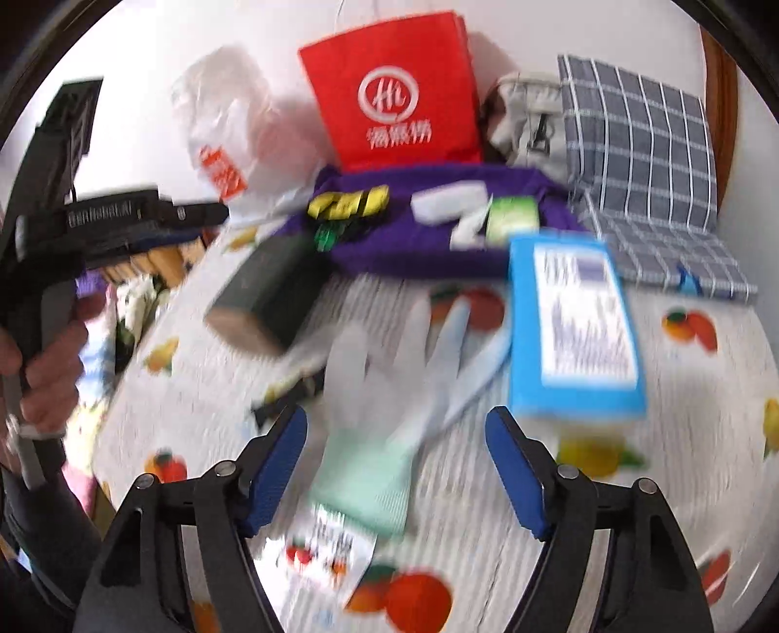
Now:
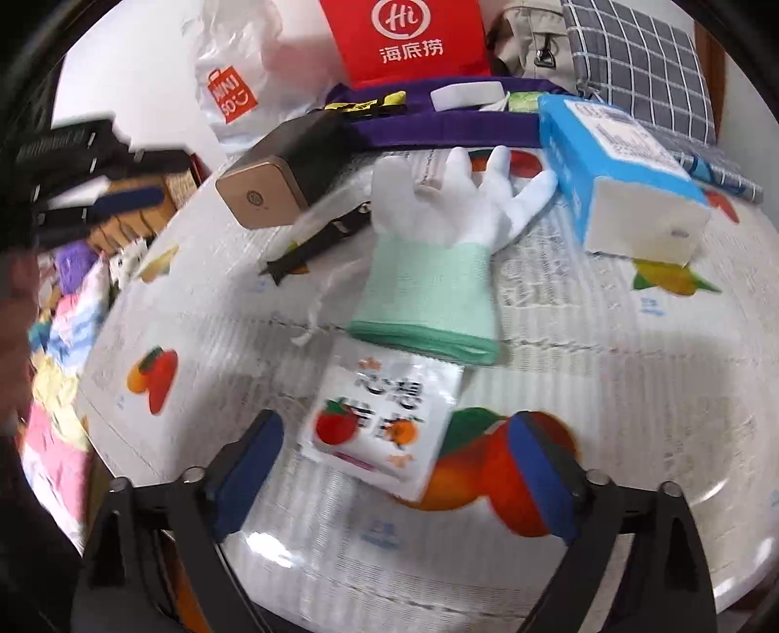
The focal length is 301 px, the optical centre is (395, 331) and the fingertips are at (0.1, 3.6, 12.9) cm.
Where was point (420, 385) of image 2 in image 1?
[351, 542]
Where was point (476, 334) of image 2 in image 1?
[388, 523]
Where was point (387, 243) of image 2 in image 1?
[335, 439]
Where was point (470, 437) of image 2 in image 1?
[378, 580]
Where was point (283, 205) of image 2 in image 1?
[262, 347]
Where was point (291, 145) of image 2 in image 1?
[265, 292]
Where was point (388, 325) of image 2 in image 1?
[333, 501]
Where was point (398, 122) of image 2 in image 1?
[371, 252]
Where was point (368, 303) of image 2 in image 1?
[320, 482]
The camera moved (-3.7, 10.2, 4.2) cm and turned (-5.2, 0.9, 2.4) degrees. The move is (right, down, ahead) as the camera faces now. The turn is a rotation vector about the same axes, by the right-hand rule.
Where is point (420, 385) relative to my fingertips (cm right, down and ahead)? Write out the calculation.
Same point in image 1: (351, 542)
Lens distortion: too large to triangulate
Depth: about 13.4 cm
Right of the camera = (x - centre x) * depth / focal length = (420 - 395) * 13.4 / 301 = 1.1 cm
Down from the camera = (y - centre y) * depth / focal length = (385 - 331) * 13.4 / 301 = 2.4 cm
Offset = (right, down, depth) - fingertips = (1.1, 2.4, 13.4) - (0.1, 3.6, 12.9) = (1.0, -1.2, 0.5) cm
Between the fingers? maybe
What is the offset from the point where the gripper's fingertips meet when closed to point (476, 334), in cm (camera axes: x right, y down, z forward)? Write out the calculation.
Same point in image 1: (388, 523)
Lens distortion: too large to triangulate
Depth: about 12.6 cm
Right of the camera = (x - centre x) * depth / focal length = (476 - 395) * 12.6 / 301 = 3.4 cm
Down from the camera = (y - centre y) * depth / focal length = (334 - 331) * 12.6 / 301 = 0.1 cm
Offset = (right, down, depth) - fingertips = (3.4, 0.1, 12.6) - (0.1, 3.6, 12.9) = (3.3, -3.5, -0.3) cm
Between the fingers? no
